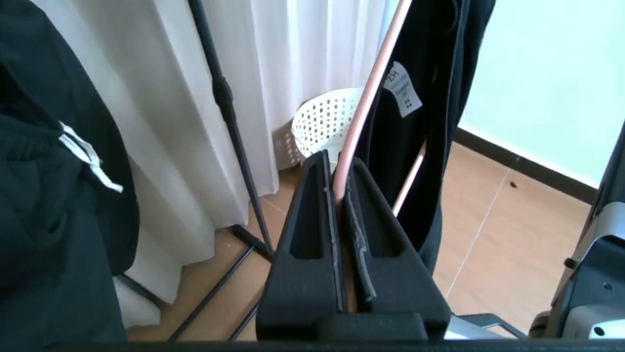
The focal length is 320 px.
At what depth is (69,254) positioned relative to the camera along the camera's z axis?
36.9 centimetres

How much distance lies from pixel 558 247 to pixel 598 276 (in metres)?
1.16

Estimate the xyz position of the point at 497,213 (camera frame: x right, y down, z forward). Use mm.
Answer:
(798, 158, 1343)

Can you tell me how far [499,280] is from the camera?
1.18 meters

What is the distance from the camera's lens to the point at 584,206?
1.34 meters

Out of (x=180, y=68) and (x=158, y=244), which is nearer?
(x=180, y=68)

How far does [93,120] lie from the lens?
46.8cm

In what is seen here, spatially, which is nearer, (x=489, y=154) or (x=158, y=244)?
(x=158, y=244)

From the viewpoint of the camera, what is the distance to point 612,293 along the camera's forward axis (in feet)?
1.04

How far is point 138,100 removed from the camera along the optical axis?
692mm

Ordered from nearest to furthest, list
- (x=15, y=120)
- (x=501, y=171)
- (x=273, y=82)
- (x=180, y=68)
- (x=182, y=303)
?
(x=15, y=120) → (x=180, y=68) → (x=273, y=82) → (x=182, y=303) → (x=501, y=171)

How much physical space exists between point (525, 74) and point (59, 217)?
1.43 m

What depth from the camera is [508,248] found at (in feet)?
4.10

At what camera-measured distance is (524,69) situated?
1161mm

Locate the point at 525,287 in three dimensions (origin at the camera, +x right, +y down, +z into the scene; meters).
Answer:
(0.794, 0.410, 1.157)

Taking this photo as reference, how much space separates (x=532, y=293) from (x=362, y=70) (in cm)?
106.3

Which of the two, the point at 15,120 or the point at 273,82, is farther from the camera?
the point at 273,82

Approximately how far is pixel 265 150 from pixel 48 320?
2.818ft

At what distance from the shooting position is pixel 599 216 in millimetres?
355

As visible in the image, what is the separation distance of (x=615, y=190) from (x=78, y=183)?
2.118ft

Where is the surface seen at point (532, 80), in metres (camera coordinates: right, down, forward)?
(0.828, -0.356, 1.169)

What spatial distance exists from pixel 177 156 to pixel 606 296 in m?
0.88

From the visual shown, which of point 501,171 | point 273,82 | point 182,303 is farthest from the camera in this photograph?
point 501,171
